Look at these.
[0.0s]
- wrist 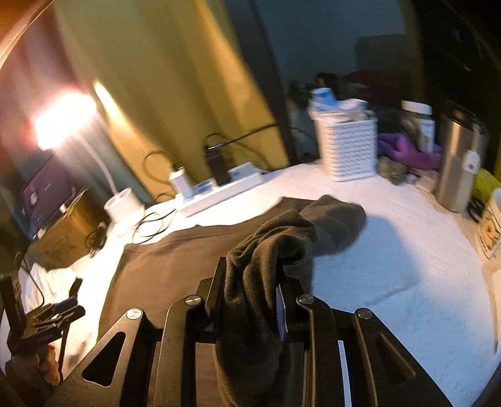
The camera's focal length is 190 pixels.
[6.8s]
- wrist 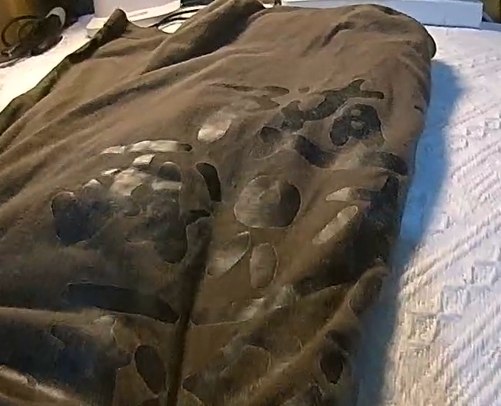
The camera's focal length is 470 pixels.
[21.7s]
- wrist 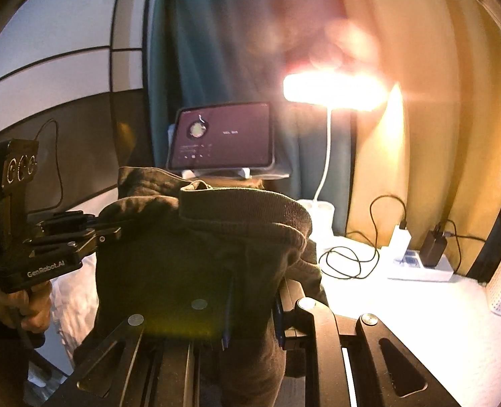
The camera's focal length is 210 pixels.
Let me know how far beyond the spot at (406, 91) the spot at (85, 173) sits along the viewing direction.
approx. 14.5 cm
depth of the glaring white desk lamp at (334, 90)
approx. 27.2 cm
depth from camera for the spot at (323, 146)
approx. 37.7 cm
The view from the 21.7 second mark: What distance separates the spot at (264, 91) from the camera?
approx. 42.3 cm
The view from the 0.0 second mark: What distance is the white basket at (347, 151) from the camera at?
approx. 28.7 cm
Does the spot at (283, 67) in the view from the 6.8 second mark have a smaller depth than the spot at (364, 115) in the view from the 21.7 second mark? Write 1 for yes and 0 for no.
1
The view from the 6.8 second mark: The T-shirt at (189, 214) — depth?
approx. 16.7 cm
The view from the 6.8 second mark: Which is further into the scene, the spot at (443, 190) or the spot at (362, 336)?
the spot at (443, 190)
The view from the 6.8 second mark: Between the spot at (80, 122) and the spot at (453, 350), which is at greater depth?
the spot at (80, 122)
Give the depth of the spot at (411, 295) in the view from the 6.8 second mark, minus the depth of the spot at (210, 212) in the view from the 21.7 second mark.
5.6 cm
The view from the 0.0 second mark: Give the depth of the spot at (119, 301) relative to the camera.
approx. 25.1 cm
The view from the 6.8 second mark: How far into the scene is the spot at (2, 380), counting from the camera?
approx. 12.4 cm
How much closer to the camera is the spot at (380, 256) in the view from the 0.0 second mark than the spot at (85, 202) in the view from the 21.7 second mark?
16.4 cm
